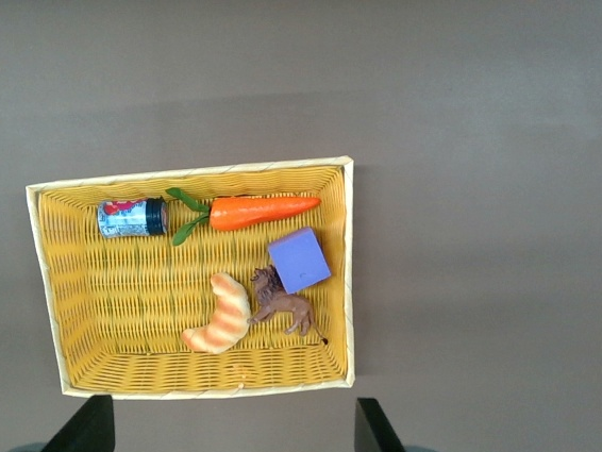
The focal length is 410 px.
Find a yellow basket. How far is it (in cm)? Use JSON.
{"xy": [122, 295], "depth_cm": 57.3}
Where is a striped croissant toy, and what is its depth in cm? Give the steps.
Location: (229, 324)
Endpoints: (204, 351), (239, 284)
Size in the image = √((239 − 204)² + (351 − 284)²) = 76 px
Physical size ≈ 10.5 cm
Depth = focal length × physical size ÷ size in the image = 410 × 10.5 ÷ 76 = 56.6 cm
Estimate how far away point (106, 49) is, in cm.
52.1
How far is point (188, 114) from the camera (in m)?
0.53
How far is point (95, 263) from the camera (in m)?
0.56
